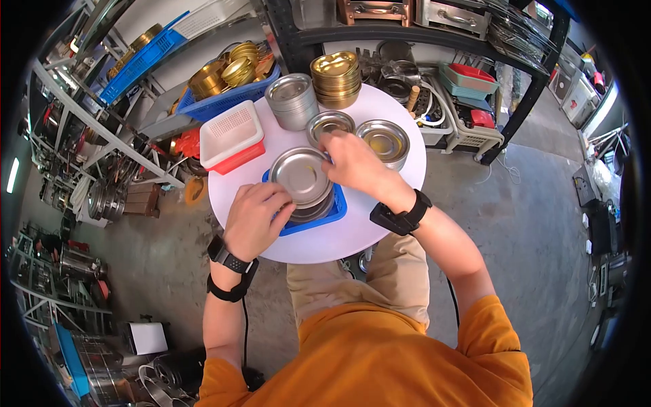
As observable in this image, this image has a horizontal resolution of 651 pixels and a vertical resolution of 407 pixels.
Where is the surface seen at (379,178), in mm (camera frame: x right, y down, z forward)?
(80, -34, 275)

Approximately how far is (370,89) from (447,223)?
505 mm

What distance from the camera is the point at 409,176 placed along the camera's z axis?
43.2 centimetres

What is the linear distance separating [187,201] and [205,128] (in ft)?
4.002

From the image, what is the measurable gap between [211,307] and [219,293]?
0.126ft

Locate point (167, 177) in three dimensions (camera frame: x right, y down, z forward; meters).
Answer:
(-1.197, -0.206, 1.302)

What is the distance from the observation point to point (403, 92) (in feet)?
2.425

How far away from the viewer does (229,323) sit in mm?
289

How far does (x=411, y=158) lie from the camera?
0.452 metres

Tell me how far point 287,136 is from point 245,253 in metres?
0.381

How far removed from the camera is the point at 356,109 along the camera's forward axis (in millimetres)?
562

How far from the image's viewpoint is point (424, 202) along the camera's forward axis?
0.263m

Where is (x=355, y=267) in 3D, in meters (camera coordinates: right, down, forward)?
(0.178, 0.324, 1.011)

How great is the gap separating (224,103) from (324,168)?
785 millimetres

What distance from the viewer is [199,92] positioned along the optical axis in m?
0.756

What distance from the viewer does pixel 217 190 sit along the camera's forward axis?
0.516 metres

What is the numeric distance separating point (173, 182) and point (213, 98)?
1.059 metres

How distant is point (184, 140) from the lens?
1.223 meters
